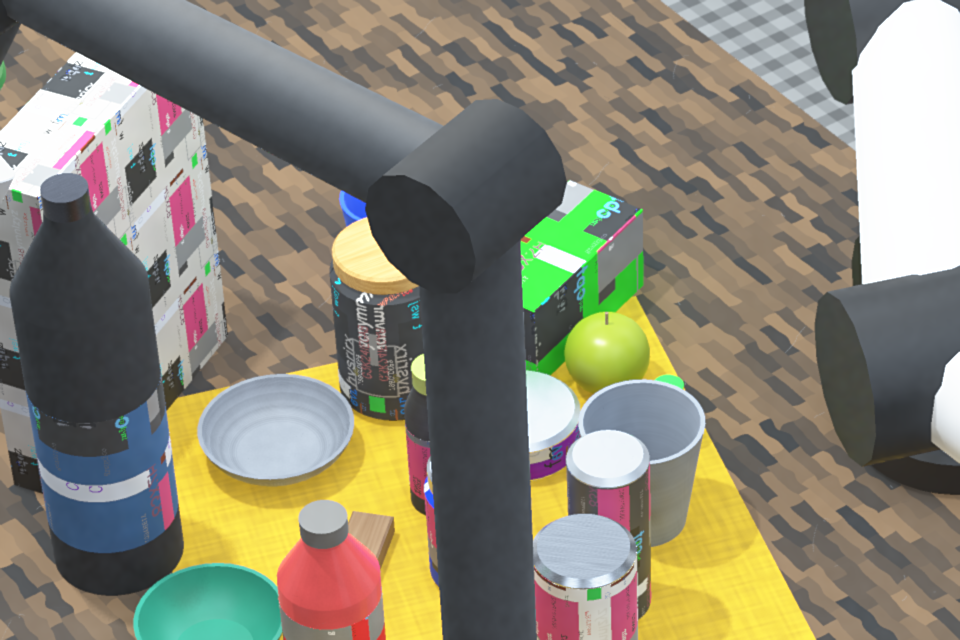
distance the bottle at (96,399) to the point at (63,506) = 0.10 metres.
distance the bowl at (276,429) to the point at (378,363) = 0.09 metres.
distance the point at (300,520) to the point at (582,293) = 0.40 metres.
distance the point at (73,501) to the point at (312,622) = 0.21 metres.
